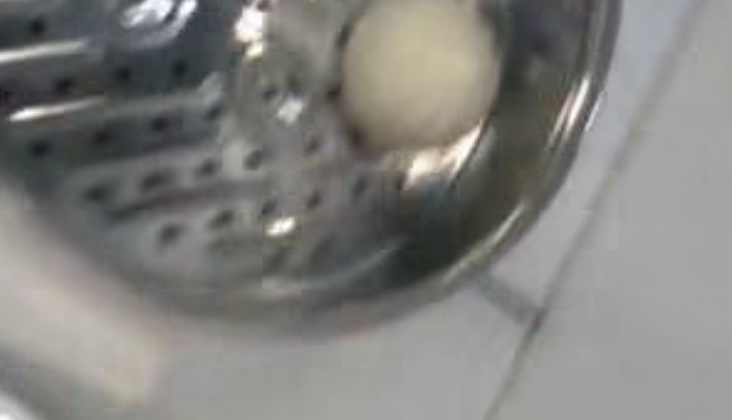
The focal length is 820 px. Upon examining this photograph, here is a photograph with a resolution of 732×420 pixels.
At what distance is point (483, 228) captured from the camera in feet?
1.12

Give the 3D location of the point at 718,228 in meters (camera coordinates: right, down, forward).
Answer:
(0.243, 0.014, 0.582)

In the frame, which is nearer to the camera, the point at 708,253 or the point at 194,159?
the point at 194,159

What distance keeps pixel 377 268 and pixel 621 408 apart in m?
0.29

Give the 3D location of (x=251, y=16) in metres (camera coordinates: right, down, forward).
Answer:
(-0.051, -0.085, 0.364)

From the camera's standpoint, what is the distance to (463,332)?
0.59m

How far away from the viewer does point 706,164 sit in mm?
617

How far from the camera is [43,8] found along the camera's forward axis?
31.9cm

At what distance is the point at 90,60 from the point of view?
0.33m

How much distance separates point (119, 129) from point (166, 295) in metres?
0.08

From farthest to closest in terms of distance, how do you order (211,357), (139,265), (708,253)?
(708,253)
(211,357)
(139,265)

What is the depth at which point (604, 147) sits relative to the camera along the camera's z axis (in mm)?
659

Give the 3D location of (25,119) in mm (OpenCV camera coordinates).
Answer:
(-134, -35, 315)

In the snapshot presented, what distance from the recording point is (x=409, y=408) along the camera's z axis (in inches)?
22.36

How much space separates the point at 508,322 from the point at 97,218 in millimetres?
363

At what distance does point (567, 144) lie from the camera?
356 millimetres

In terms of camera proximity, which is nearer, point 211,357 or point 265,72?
point 265,72

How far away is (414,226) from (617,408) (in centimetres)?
27.6

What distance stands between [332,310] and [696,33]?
50.9cm

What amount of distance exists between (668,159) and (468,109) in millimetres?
329

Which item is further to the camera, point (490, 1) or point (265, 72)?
point (490, 1)

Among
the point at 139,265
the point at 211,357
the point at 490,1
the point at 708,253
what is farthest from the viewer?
the point at 708,253

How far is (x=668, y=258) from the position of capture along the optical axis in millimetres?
605
